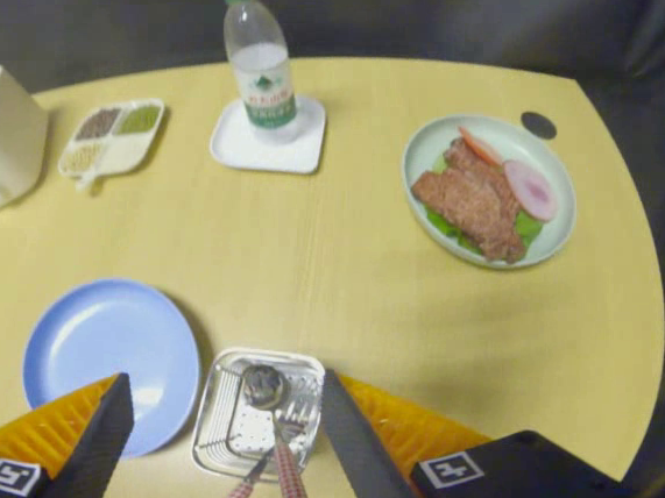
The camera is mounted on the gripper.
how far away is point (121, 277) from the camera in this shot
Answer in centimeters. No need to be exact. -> 35 centimeters.
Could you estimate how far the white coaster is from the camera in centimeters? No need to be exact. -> 42 centimeters.
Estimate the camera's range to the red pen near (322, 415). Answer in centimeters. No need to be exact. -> Not in view.
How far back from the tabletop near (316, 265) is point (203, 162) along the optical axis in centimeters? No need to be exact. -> 7 centimeters.
